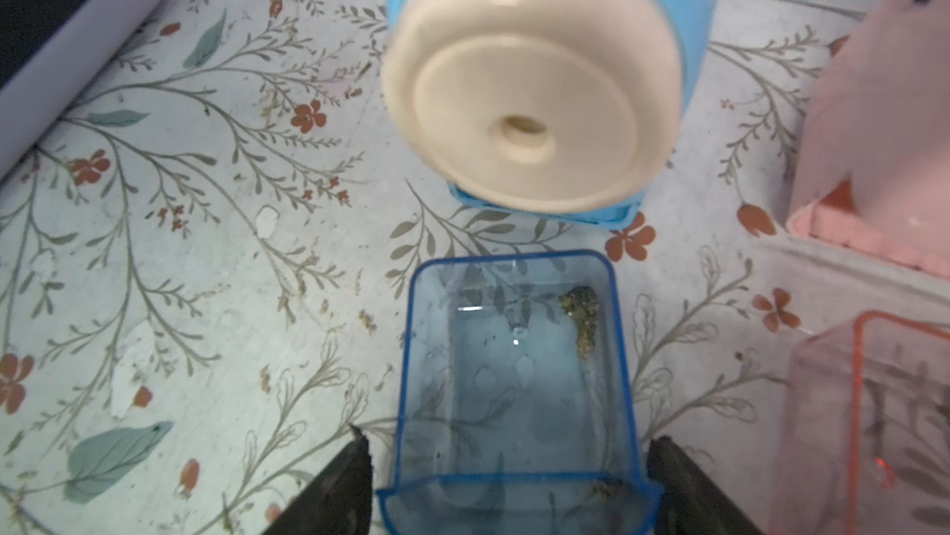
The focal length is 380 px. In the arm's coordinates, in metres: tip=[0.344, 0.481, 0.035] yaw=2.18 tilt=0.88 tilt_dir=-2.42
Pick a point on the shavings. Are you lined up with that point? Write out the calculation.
Shavings: at (583, 317)
Where the gripper would land if lowered straight down: (516, 464)
Gap right in the image ≈ 0.019 m
Gap up in the image ≈ 0.036 m
Image right, in the arm's axes = (cos(yaw), sin(yaw)) = (cos(2.18), sin(2.18)) = (-0.572, 0.820)
Image up, in the arm's axes = (-sin(yaw), cos(yaw)) = (-0.820, -0.572)
Move = gap right × image right + gap up × image up = 0.019 × (-0.572, 0.820) + 0.036 × (-0.820, -0.572) = (-0.040, -0.005) m
Goal = tip + move = (0.344, 0.481) + (-0.040, -0.005) = (0.304, 0.476) m
Distance to move = √((-0.040)² + (-0.005)²) = 0.040 m
Lined up (within 0.02 m)? 0.040 ≥ 0.02, so no
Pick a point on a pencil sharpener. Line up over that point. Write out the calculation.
Pencil sharpener: at (536, 37)
Where the gripper would land if lowered straight down: (516, 464)
Gap right in the image ≈ 0.012 m
Gap up in the image ≈ 0.052 m
Image right, in the arm's axes = (cos(yaw), sin(yaw)) = (cos(2.18), sin(2.18)) = (-0.572, 0.820)
Image up, in the arm's axes = (-sin(yaw), cos(yaw)) = (-0.820, -0.572)
Move = gap right × image right + gap up × image up = 0.012 × (-0.572, 0.820) + 0.052 × (-0.820, -0.572) = (-0.050, -0.020) m
Goal = tip + move = (0.344, 0.481) + (-0.050, -0.020) = (0.294, 0.461) m
Distance to move = √((-0.050)² + (-0.020)²) = 0.054 m
Lined up already (within 0.02 m)? 0.054 ≥ 0.02, so no
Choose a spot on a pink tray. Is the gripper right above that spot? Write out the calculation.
Pink tray: at (910, 445)
Where the gripper would land if lowered straight down: (516, 464)
Gap right in the image ≈ 0.101 m
Gap up in the image ≈ 0.005 m
Image right, in the arm's axes = (cos(yaw), sin(yaw)) = (cos(2.18), sin(2.18)) = (-0.572, 0.820)
Image up, in the arm's axes = (-sin(yaw), cos(yaw)) = (-0.820, -0.572)
Move = gap right × image right + gap up × image up = 0.101 × (-0.572, 0.820) + 0.005 × (-0.820, -0.572) = (-0.062, 0.080) m
Goal = tip + move = (0.344, 0.481) + (-0.062, 0.080) = (0.282, 0.561) m
Distance to move = √((-0.062)² + 0.080²) = 0.101 m
Lined up (within 0.02 m)? 0.101 ≥ 0.02, so no
